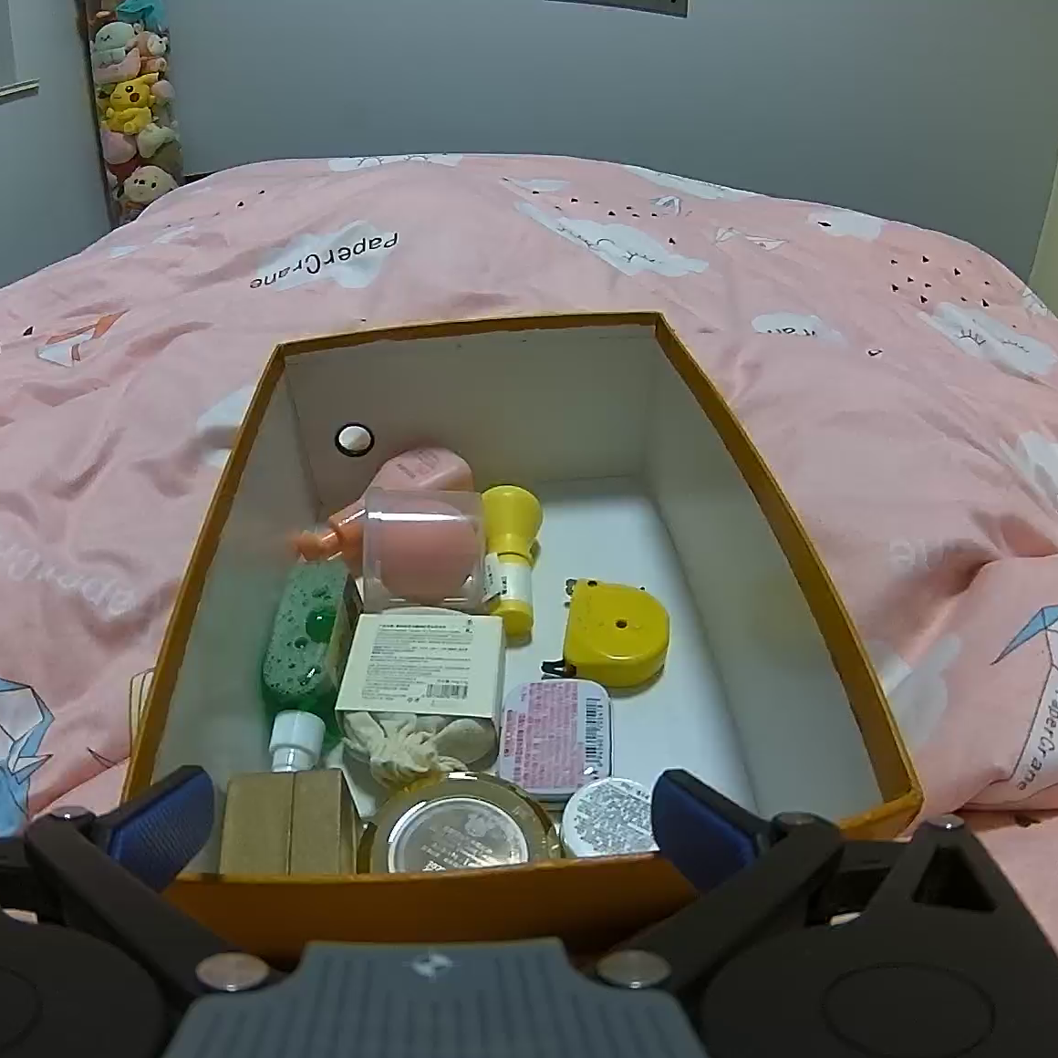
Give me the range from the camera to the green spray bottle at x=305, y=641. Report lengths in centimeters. Depth: 29.3 centimeters.
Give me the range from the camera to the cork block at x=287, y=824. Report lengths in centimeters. Depth: 22.4 centimeters.
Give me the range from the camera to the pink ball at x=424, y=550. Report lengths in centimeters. Depth: 32.5 centimeters.
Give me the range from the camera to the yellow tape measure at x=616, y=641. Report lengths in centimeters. Depth: 30.9 centimeters.
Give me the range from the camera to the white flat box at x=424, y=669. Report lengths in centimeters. Depth: 29.7 centimeters.
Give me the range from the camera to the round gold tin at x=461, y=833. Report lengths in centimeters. Depth: 24.6 centimeters.
